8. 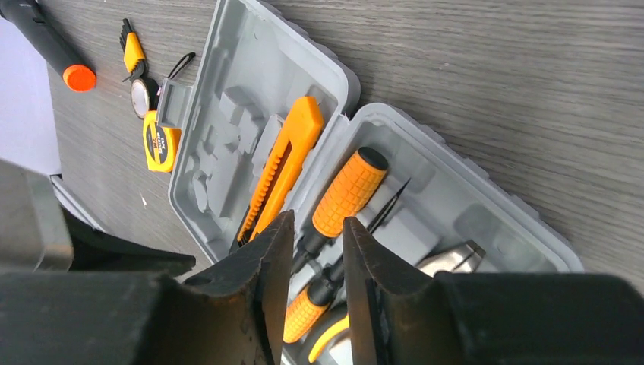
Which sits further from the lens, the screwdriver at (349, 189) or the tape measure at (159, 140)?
tape measure
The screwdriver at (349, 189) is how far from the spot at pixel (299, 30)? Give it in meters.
0.095
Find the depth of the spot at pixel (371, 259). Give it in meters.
0.092
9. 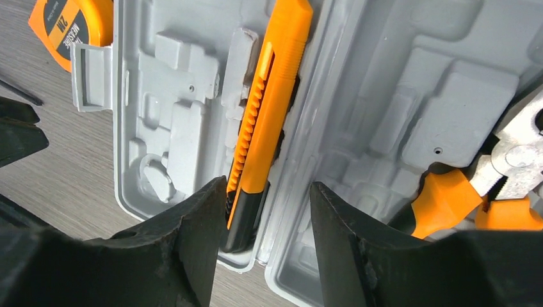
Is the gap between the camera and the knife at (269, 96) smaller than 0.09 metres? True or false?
false
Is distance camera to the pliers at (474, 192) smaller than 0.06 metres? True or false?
false
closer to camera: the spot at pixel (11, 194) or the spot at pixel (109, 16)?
spot at pixel (109, 16)
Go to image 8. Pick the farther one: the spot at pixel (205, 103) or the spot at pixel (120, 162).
spot at pixel (120, 162)
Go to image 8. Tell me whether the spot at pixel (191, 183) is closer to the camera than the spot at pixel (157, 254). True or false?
false
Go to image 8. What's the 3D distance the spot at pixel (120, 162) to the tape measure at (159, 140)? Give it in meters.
0.163
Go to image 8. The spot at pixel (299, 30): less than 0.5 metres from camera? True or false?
true
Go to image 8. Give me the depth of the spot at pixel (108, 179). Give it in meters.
0.464
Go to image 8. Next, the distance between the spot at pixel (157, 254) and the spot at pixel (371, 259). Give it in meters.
0.171
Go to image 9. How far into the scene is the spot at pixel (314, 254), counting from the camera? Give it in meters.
0.182
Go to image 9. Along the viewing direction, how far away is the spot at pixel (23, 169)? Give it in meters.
0.297
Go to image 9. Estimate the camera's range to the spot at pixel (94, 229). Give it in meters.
0.284
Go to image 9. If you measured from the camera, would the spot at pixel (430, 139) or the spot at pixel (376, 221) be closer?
spot at pixel (376, 221)
